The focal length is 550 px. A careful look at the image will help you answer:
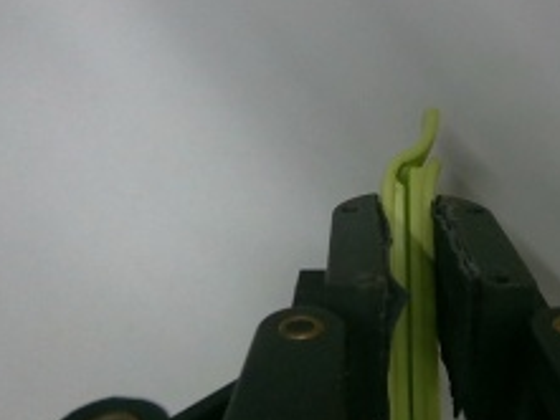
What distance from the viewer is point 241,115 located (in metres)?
0.142

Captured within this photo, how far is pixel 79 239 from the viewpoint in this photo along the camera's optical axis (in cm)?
14.1

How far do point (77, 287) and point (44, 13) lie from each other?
0.074 m

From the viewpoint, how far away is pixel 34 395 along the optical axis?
135 millimetres

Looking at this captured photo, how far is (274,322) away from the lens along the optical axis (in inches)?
2.87

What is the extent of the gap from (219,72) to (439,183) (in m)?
0.063

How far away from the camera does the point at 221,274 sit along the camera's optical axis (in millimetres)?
135

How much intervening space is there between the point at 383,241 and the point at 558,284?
0.208ft

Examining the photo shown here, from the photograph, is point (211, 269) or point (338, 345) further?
point (211, 269)

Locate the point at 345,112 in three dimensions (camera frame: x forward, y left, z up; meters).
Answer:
(0.139, -0.017, 0.025)

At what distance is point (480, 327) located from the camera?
2.84 inches

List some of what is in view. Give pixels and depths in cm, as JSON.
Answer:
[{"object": "thin light-green plastic strip", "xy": [411, 178], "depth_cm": 8.8}]

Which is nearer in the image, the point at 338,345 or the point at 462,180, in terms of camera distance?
the point at 338,345

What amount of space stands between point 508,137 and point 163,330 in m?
0.096

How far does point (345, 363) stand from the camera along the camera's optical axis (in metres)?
0.066

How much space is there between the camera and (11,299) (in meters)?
0.140

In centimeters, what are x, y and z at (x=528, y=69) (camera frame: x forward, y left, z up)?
(13.5, -6.4, 3.7)

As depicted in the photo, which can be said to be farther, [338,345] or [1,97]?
[1,97]
